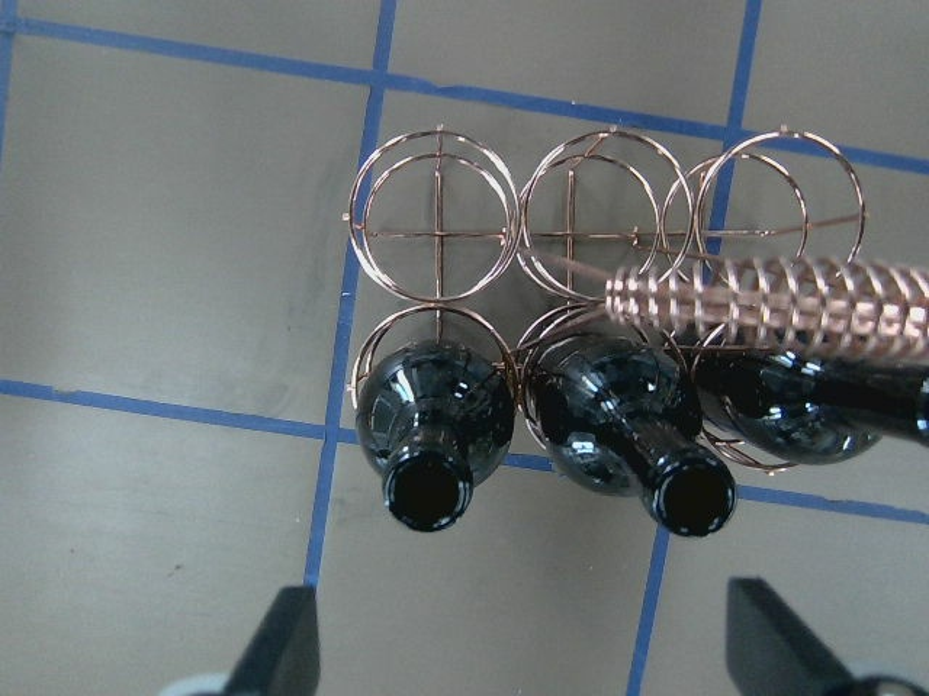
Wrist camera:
What forward distance along the gripper's pointing direction separates the fingertips from the bottle located at (437, 456)?
4.5 centimeters.
Tell me how to nudge the arm so it's aiming right at the bottle located at (437, 456).
2.1 centimeters to the left; 2.2 centimeters up.
